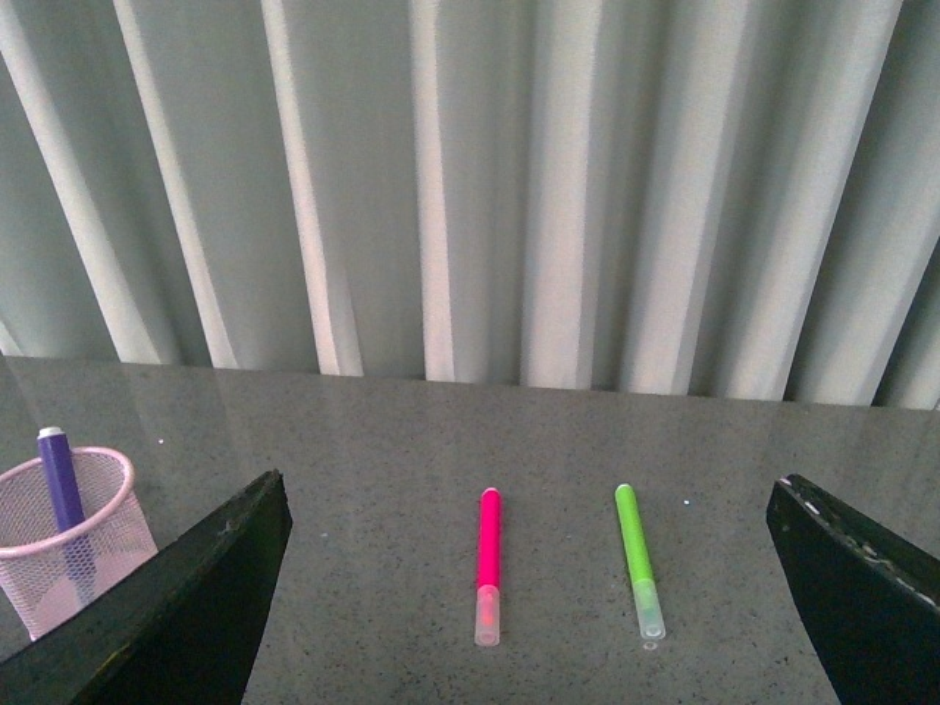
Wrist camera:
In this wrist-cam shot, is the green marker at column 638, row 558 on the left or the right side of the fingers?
Right.
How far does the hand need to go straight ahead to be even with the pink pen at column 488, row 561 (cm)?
Approximately 21.0 centimeters.
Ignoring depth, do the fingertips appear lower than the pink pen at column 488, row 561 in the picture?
No.
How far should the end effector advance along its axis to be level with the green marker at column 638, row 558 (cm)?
Approximately 21.3 centimeters.
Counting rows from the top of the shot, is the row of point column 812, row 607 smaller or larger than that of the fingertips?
Larger.
